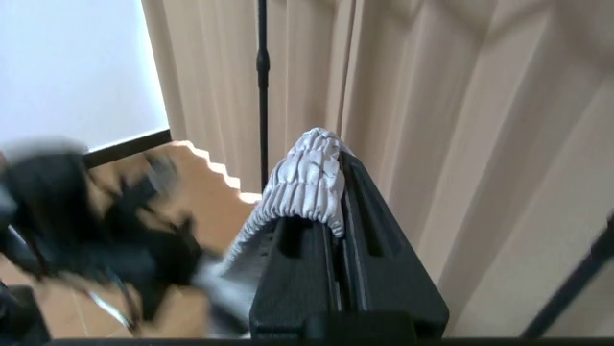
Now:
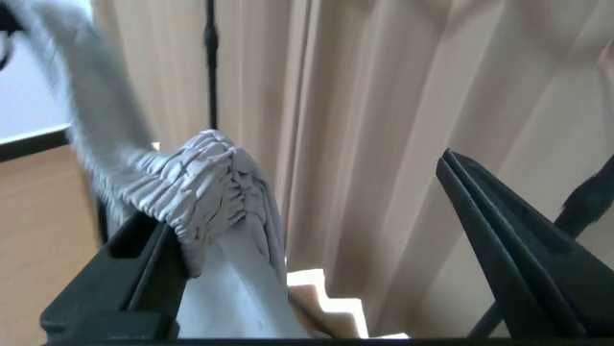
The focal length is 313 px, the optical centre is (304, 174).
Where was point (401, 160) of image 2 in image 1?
[443, 167]
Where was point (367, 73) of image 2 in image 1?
[409, 86]
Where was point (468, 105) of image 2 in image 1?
[510, 114]
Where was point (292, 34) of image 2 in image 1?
[335, 51]
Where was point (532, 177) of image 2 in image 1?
[579, 184]
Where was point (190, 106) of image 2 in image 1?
[239, 117]
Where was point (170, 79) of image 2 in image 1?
[221, 94]
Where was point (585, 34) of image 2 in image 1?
out of view
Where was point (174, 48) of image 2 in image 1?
[225, 66]
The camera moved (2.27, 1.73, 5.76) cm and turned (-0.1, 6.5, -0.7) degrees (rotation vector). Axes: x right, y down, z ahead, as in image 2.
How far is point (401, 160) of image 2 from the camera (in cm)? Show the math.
Match in image 1: (443, 167)
Lens distortion: small
Corrected for the turn = (443, 167) rotated by (0.1, -6.5, 0.7) degrees = (402, 168)
Parallax in y = 168 - 160 = 8 px, too small to triangulate
Depth ≈ 68.3 cm
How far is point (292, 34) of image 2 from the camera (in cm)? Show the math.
Match in image 1: (335, 51)
Lens distortion: small
Corrected for the turn = (335, 51) rotated by (0.1, -6.5, 0.7) degrees = (301, 51)
Parallax in y = 51 - 34 = 17 px
Pixels from centre = 51 - 174 = -123 px
Depth = (focal length × move down - pixels from centre × move ahead) / parallax = (313 × 1.73 - (-123) × 5.76) / 17 = (541.49 - (-708.48)) / 17 = 1249.97 / 17 = 73.5 cm
